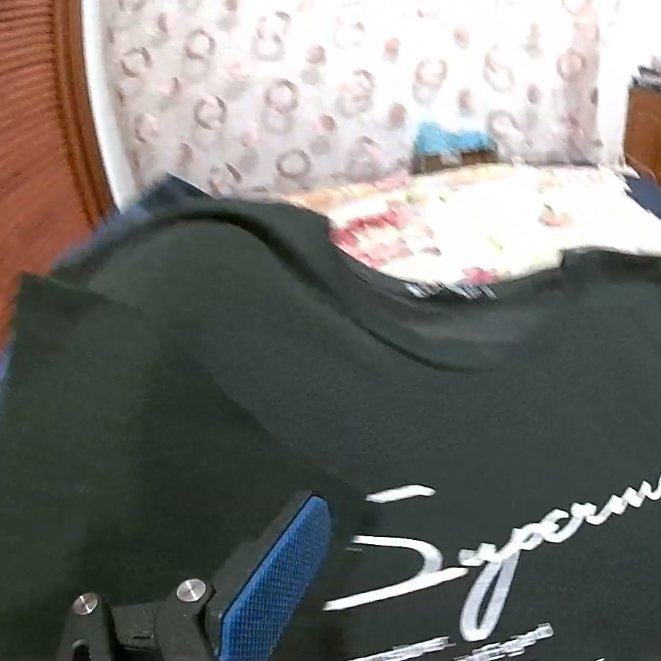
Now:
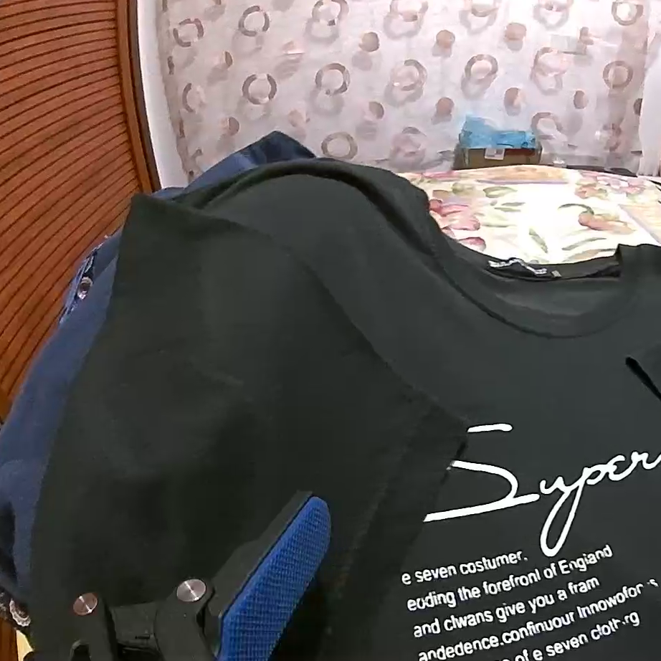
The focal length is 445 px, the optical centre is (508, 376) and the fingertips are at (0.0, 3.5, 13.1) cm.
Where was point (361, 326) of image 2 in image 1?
[243, 395]
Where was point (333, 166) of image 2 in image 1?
[224, 208]
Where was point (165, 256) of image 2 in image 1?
[45, 340]
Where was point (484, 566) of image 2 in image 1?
[403, 655]
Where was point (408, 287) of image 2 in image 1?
[303, 337]
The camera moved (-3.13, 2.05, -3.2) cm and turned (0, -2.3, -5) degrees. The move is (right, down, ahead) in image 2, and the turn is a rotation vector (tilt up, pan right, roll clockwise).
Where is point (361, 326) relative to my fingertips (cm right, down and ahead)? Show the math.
In image 1: (243, 395)
Lens distortion: too large to triangulate
Estimated depth ≈ 18.9 cm
Right of the camera ≈ -6.5 cm
Down from the camera ≈ -2.2 cm
From the fingertips = (right, down, depth) − fingertips = (-6.5, -2.2, 18.9) − (0.0, 3.5, 13.1) = (-6.5, -5.7, 5.8) cm
Would closing now pinch that exact spot? no
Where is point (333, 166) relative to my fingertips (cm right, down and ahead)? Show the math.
In image 1: (224, 208)
Lens distortion: too large to triangulate
Estimated depth ≈ 20.9 cm
Right of the camera ≈ -9.5 cm
Down from the camera ≈ -11.4 cm
From the fingertips = (right, down, depth) − fingertips = (-9.5, -11.4, 20.9) − (0.0, 3.5, 13.1) = (-9.5, -14.9, 7.8) cm
Would closing now pinch that exact spot? no
